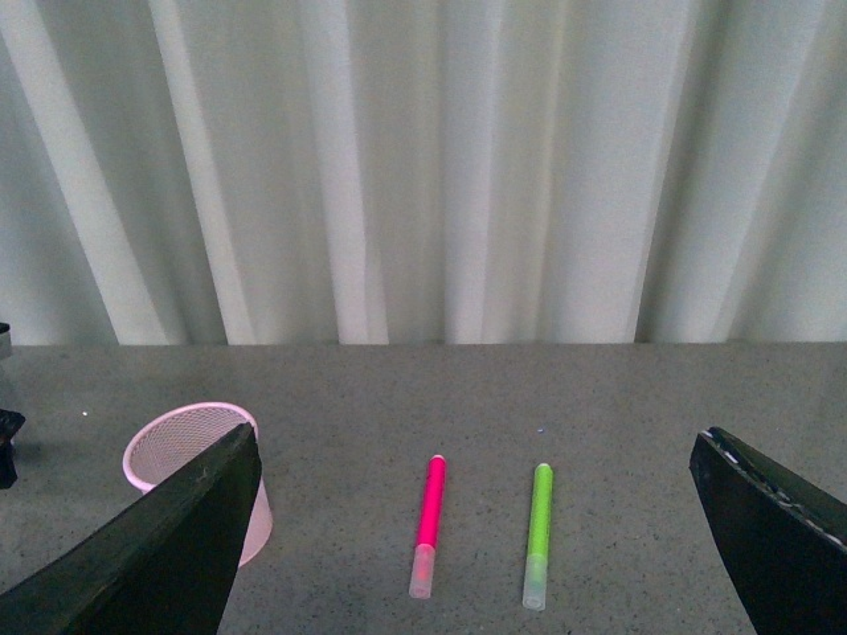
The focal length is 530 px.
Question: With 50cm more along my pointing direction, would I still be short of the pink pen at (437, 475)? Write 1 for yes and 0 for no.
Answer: 0

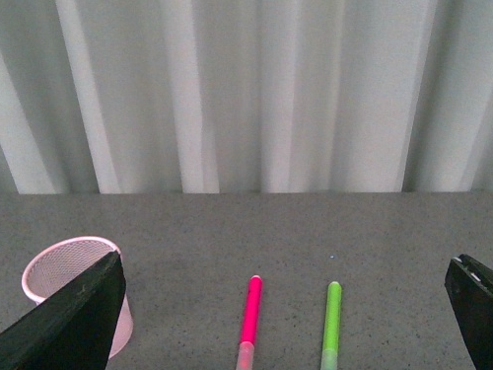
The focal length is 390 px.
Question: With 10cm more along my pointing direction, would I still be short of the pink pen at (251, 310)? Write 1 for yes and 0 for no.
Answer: 1

